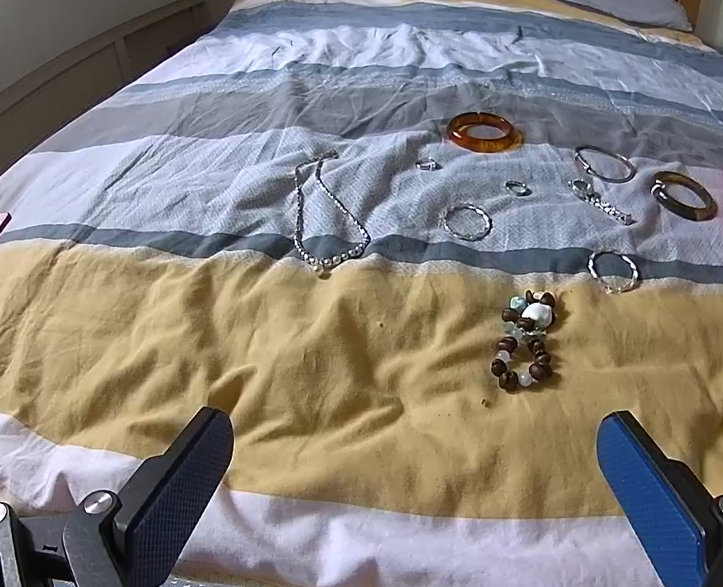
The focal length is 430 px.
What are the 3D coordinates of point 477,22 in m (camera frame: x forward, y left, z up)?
(0.876, -0.265, 0.666)

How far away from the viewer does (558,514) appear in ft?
0.55

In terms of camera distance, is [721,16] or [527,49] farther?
[721,16]

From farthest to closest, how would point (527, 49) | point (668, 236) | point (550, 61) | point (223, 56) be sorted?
point (223, 56)
point (527, 49)
point (550, 61)
point (668, 236)

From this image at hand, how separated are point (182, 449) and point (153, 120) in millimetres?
606

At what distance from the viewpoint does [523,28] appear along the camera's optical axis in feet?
2.80

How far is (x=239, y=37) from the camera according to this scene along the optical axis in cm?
91.7

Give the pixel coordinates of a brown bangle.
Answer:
[684,195]

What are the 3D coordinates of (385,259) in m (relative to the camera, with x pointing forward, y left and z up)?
(0.302, -0.017, 0.024)

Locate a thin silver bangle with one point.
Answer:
[603,163]

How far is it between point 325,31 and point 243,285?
81.3cm

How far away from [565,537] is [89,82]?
1722 millimetres

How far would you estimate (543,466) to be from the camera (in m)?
0.18

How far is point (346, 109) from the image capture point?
0.50 m

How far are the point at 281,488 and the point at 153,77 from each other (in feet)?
2.82

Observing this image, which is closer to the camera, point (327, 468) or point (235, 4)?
point (327, 468)

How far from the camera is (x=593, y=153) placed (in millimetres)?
401

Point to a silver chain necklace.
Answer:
[323, 211]

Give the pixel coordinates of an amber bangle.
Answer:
(485, 132)

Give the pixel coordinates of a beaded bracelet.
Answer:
[527, 340]

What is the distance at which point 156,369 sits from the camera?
0.25 m

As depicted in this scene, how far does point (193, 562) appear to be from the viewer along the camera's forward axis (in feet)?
0.55
